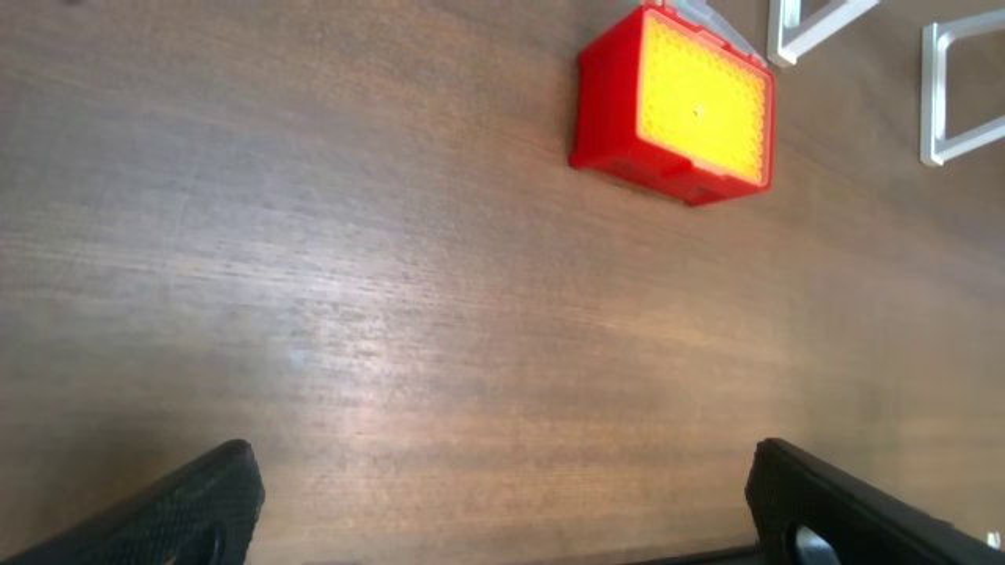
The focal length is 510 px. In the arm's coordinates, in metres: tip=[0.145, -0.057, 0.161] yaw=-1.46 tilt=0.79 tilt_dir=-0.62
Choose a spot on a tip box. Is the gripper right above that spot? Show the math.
Tip box: pixel (679, 113)
Where the gripper would land: (312, 383)
Gap right in the image ≈ 0.186 m
Gap up in the image ≈ 0.155 m
Image right, in the arm's axes = (cos(yaw), sin(yaw)) = (cos(-1.46), sin(-1.46)) = (0.111, -0.994)
Image up, in the arm's axes = (-sin(yaw), cos(yaw)) = (0.994, 0.111)
Move = gap right * image right + gap up * image up = 0.186 * (0.111, -0.994) + 0.155 * (0.994, 0.111) = (0.175, -0.168) m
Goal = tip + move = (0.145, -0.057) + (0.175, -0.168) = (0.320, -0.225) m
Length of the move = sqrt(0.175^2 + (-0.168)^2) = 0.243 m
Lined up (within 0.02 m)? 0.243 >= 0.02, so no
